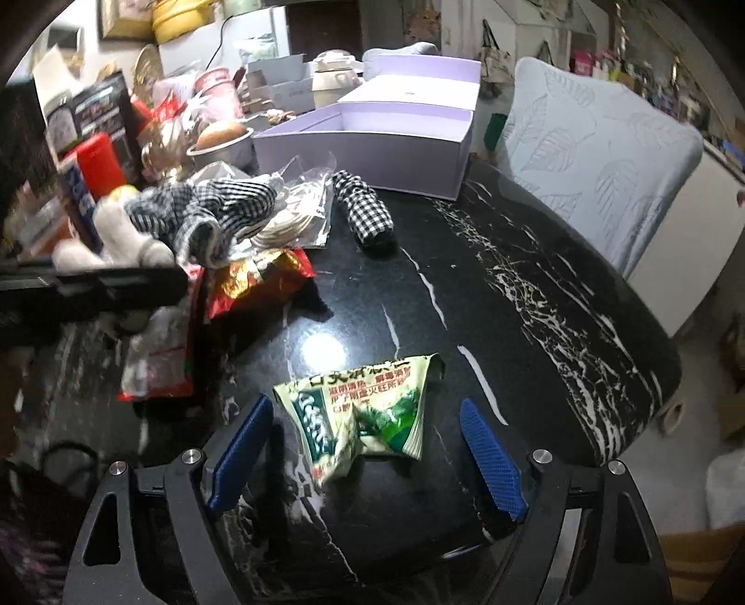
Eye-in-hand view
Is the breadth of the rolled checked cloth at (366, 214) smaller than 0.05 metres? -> yes
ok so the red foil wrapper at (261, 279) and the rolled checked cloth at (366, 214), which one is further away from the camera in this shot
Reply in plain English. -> Comparing how far the red foil wrapper at (261, 279) and the rolled checked cloth at (366, 214) are from the camera, the farther is the rolled checked cloth.
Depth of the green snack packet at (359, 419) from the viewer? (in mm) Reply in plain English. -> The green snack packet at (359, 419) has a depth from the camera of 107 millimetres.
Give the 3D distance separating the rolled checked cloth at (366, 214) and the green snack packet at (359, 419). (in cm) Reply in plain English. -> Going straight from the rolled checked cloth at (366, 214) to the green snack packet at (359, 419) covers 13.6 centimetres.
